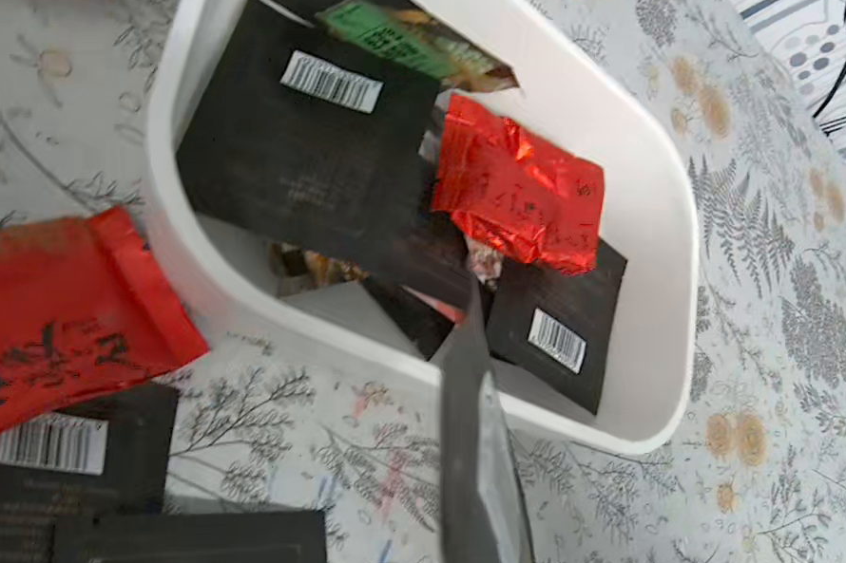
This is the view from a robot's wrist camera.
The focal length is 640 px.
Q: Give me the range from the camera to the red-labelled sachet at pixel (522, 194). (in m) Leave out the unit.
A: 0.279
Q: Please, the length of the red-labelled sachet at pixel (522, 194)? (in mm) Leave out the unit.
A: 80
